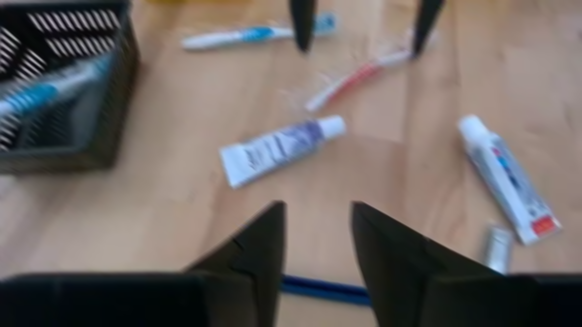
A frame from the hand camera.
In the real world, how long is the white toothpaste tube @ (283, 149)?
about 10.0 centimeters

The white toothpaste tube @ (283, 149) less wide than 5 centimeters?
yes

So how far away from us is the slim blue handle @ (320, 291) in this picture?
about 18.8 centimeters

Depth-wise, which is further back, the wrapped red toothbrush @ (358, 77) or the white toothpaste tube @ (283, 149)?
the wrapped red toothbrush

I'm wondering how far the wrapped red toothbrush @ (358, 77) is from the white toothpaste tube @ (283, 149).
about 10.6 centimeters

